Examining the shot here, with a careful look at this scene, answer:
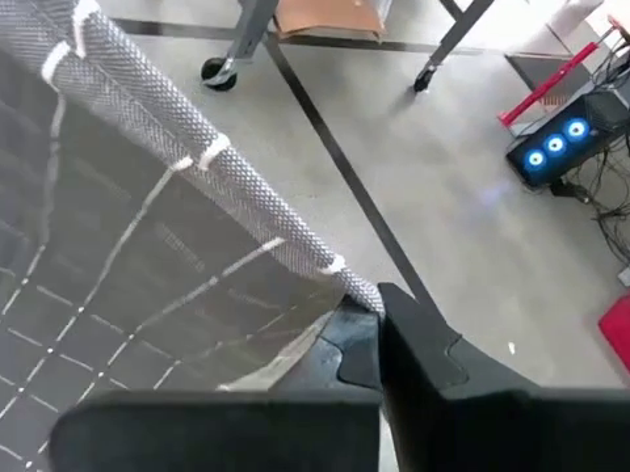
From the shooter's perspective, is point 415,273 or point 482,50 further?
point 482,50

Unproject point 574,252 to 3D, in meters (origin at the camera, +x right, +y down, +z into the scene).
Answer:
(1.436, 0.091, 2.289)

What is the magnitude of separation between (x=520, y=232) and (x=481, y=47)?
1561mm

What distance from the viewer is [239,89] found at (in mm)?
1680

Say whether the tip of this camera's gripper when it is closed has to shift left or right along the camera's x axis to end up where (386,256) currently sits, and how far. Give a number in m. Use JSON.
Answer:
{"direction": "right", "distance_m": 0.262}

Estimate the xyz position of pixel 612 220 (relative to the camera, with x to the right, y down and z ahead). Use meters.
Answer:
(1.859, -0.094, 2.571)

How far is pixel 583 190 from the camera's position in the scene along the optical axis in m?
2.608

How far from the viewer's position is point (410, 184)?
189.0 cm

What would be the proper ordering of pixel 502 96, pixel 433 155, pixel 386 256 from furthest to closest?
pixel 502 96, pixel 433 155, pixel 386 256

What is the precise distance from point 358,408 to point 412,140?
7.029 ft

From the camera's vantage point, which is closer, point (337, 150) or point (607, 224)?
point (337, 150)

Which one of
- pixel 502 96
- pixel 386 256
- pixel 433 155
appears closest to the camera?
pixel 386 256

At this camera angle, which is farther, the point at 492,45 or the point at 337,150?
the point at 492,45

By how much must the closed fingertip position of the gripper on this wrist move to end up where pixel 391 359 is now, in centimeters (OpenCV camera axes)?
(0.0, 0.5, -2.8)

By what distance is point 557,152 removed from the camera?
2300 mm

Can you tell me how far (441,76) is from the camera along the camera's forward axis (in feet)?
8.271

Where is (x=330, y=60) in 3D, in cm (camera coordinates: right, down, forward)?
(7.5, -84.6, 205.4)

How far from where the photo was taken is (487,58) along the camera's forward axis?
299.5cm

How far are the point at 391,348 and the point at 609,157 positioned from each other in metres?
3.473

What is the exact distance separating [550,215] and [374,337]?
264.2 cm

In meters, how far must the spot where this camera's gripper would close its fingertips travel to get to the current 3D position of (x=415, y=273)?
1.578

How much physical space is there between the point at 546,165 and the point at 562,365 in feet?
3.746

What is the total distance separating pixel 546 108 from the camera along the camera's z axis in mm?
2697

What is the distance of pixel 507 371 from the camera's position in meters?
0.063

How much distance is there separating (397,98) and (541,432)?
2297 millimetres

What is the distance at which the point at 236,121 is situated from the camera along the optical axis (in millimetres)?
1599

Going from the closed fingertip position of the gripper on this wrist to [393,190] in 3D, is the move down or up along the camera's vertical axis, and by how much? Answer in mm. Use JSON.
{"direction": "up", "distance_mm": 213}
